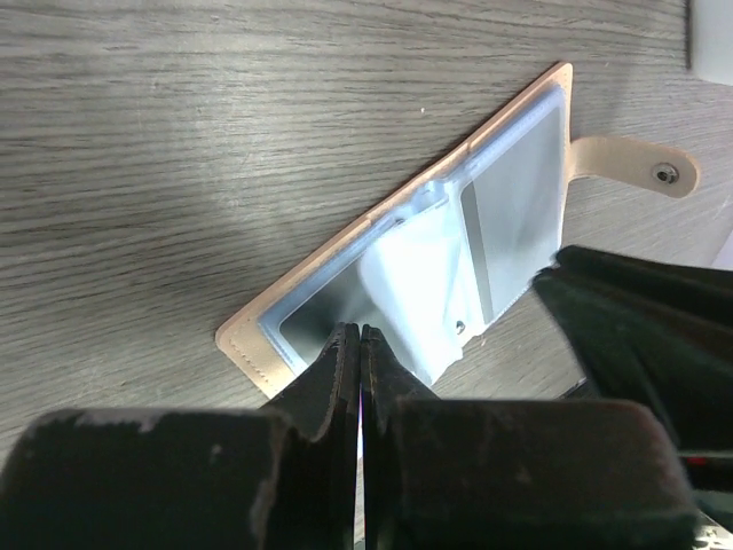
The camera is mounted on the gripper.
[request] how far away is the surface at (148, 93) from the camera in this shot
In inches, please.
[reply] 3.5 inches
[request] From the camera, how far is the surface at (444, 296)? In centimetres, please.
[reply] 18.1 centimetres
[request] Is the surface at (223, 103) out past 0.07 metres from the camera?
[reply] yes
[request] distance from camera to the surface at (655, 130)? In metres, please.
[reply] 0.252 metres
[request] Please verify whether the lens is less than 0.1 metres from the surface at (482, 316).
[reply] no
